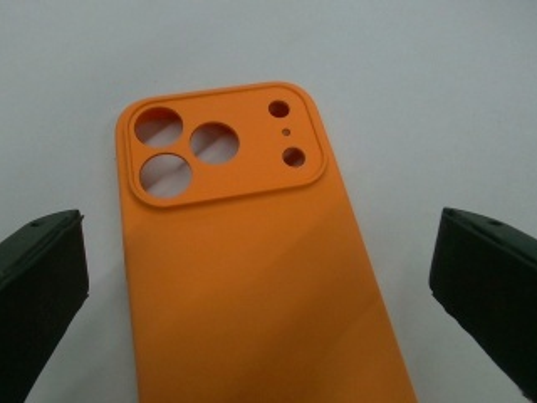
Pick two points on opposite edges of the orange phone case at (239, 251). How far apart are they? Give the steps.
Physical size ≈ 7.4 cm
Edges: (127, 263), (360, 240)
Size in the image = √((360 - 127)² + (263 - 240)²) = 234 px
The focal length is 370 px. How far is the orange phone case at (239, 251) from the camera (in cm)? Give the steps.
Distance = focal length · physical size / size in the image = 370 · 7.4 / 234 = 11.7 cm
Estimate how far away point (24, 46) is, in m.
0.157
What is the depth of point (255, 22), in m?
0.166
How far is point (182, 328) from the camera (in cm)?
10.5
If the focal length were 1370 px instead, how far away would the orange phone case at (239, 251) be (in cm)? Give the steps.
Distance = focal length · physical size / size in the image = 1370 · 7.4 / 234 = 43.3 cm
